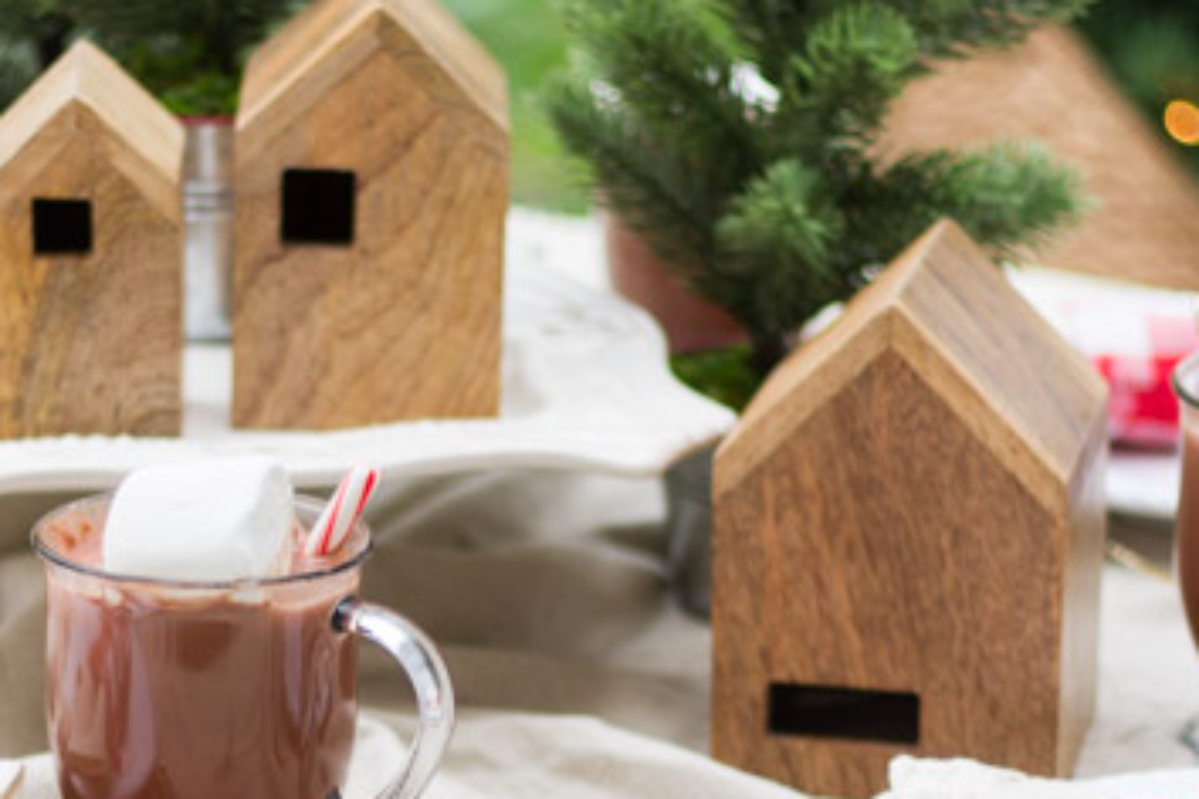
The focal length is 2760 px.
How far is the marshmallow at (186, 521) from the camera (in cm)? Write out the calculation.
Edges: (103, 522), (295, 522)
True size ≈ 6.5 cm
Size in the image = 295 - 103 = 192 px
Distance from the camera = focal length · true size / size in the image = 2760 · 6.5 / 192 = 93.4 cm
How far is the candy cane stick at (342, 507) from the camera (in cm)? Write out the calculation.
Edges: (371, 466), (314, 560)
True size ≈ 3.8 cm
Size in the image = √((371 - 314)² + (560 - 466)²) = 110 px
Distance from the camera = focal length · true size / size in the image = 2760 · 3.8 / 110 = 95.3 cm
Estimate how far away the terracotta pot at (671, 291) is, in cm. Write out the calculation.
Edges: (600, 213), (742, 341)
True size ≈ 11.0 cm
Size in the image = √((742 - 600)² + (341 - 213)²) = 191 px
Distance from the camera = focal length · true size / size in the image = 2760 · 11.0 / 191 = 159.0 cm
